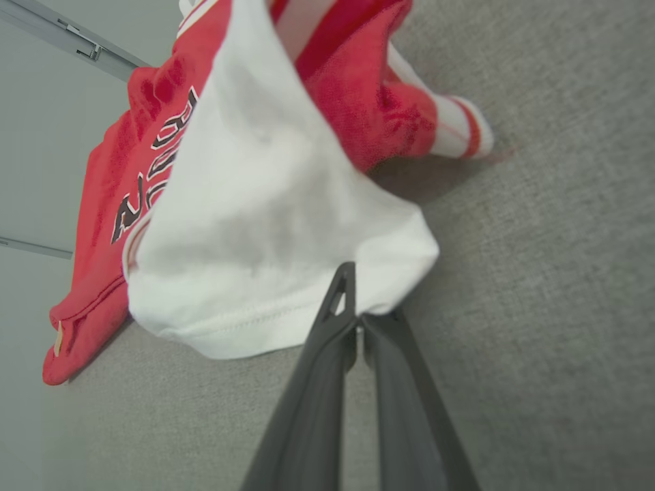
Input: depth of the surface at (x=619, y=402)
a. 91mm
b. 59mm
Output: b. 59mm
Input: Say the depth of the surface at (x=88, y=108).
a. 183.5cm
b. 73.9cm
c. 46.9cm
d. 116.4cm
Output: b. 73.9cm
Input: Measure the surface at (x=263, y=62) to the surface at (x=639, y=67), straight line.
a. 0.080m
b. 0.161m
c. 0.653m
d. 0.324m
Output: a. 0.080m
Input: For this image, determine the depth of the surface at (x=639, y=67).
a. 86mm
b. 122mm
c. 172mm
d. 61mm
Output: d. 61mm
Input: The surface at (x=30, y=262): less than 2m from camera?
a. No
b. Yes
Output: b. Yes
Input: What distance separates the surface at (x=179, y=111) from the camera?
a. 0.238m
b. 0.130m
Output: a. 0.238m
